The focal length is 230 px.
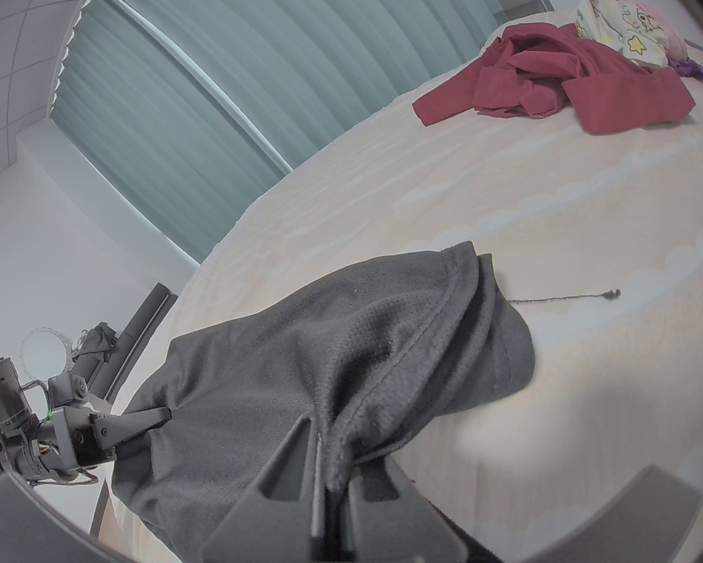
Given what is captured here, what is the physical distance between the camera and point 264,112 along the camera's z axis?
3.967 feet

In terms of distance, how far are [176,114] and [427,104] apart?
1.822m

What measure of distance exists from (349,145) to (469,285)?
696mm

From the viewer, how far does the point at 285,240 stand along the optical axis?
0.350 metres

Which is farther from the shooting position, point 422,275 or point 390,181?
point 390,181

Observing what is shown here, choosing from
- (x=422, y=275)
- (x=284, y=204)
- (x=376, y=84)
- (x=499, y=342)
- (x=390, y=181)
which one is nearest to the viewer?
(x=499, y=342)

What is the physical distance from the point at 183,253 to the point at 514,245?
2704 millimetres

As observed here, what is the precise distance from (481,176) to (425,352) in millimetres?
164

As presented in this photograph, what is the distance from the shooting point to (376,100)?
45.57 inches

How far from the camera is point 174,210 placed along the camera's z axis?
1727mm

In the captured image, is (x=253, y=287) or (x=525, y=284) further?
(x=253, y=287)

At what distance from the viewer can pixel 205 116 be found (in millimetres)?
1187

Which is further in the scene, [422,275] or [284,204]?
[284,204]

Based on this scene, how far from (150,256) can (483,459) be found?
2621 millimetres

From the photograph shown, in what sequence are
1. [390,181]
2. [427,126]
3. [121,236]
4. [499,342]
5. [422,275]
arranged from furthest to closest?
[121,236]
[427,126]
[390,181]
[422,275]
[499,342]

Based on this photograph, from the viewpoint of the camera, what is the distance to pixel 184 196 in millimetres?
1630

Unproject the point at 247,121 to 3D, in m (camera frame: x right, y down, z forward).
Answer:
(-0.646, -1.054, 1.243)

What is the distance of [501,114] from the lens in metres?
0.216

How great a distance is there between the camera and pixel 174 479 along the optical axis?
9.5 centimetres

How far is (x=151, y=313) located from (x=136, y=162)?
4.506 feet

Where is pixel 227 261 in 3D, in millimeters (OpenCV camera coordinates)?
(-323, -54, 551)

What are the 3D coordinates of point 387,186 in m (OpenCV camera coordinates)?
(0.043, -0.110, 0.261)

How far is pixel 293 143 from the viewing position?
4.465 feet
